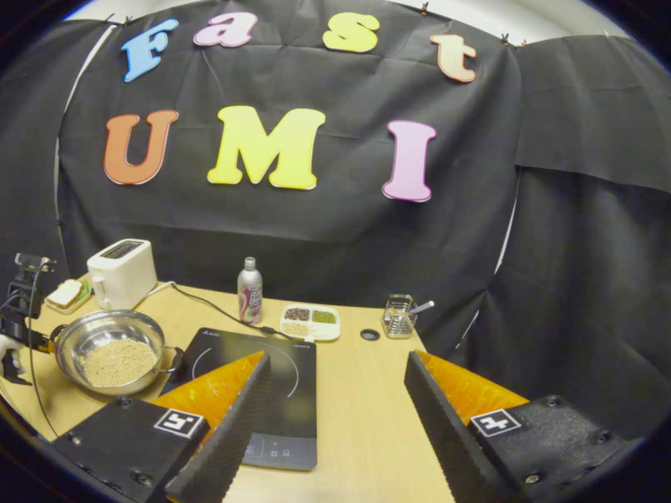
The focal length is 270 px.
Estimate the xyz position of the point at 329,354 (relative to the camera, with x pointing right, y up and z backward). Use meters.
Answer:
(-0.014, -0.270, -0.584)

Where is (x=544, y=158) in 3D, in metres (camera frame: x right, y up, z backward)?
(0.710, 0.360, -0.650)

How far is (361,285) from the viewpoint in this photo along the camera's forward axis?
0.926 metres

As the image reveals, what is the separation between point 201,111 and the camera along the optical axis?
0.698m

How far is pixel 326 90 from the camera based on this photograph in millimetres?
743

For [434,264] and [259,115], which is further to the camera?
[434,264]

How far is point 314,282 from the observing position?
919 millimetres

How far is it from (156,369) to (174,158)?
741mm

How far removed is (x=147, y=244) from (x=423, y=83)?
3.640ft

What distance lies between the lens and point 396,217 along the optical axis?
85.5 centimetres

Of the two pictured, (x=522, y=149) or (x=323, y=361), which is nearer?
(x=323, y=361)

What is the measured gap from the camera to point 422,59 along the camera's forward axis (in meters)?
0.700

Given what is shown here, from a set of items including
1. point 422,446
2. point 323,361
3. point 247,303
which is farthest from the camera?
point 247,303

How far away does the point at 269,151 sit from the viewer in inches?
31.09

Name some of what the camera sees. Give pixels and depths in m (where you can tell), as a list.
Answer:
- cooktop (294, 357): 0.509 m
- bottle (249, 290): 0.634 m
- seasoning tray (310, 322): 0.698 m
- glass holder (396, 319)
- pot (91, 333)

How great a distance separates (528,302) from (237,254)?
0.993 metres

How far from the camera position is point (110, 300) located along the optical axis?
528 millimetres

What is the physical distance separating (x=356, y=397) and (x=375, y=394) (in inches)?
1.52
